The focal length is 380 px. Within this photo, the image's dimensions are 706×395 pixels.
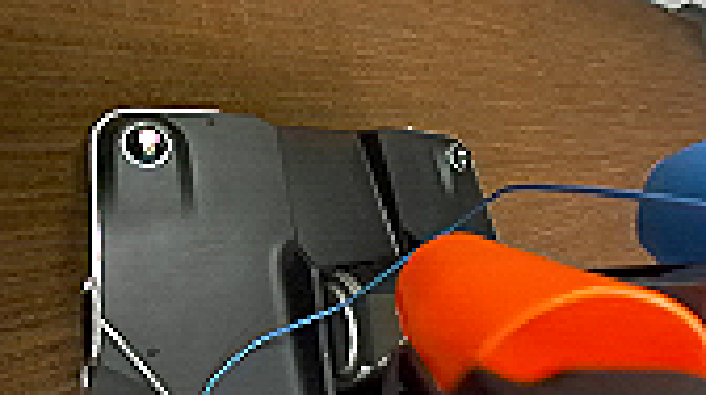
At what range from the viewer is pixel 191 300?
42.6 centimetres

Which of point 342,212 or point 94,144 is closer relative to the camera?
point 94,144

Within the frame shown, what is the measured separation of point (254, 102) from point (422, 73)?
467mm

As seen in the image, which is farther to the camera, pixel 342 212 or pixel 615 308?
pixel 342 212

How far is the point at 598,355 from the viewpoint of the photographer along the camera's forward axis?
0.429 ft

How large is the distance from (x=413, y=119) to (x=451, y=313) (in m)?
0.852

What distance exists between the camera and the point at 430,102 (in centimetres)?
100.4

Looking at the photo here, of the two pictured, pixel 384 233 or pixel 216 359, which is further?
pixel 384 233

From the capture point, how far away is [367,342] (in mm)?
406

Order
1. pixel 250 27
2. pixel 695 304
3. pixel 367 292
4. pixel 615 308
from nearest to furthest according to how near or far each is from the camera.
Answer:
pixel 615 308 → pixel 695 304 → pixel 367 292 → pixel 250 27

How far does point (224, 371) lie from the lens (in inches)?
16.26

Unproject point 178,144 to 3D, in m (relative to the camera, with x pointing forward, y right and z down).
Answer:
(0.478, -0.218, -0.066)

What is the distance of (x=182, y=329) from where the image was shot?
0.411m

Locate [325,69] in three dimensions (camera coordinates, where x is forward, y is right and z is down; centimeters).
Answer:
(87.1, -6.2, -29.4)

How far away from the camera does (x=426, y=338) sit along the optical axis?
0.128 meters

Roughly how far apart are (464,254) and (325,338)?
0.321m

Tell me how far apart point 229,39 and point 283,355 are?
2.204 ft

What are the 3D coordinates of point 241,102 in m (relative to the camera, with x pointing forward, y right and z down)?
(0.756, -0.220, -0.189)

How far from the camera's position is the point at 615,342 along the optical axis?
0.126 m

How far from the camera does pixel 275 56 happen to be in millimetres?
831

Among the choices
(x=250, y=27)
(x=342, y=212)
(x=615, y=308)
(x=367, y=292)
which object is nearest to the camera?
(x=615, y=308)

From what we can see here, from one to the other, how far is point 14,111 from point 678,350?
29.70 inches

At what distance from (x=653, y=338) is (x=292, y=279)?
397mm
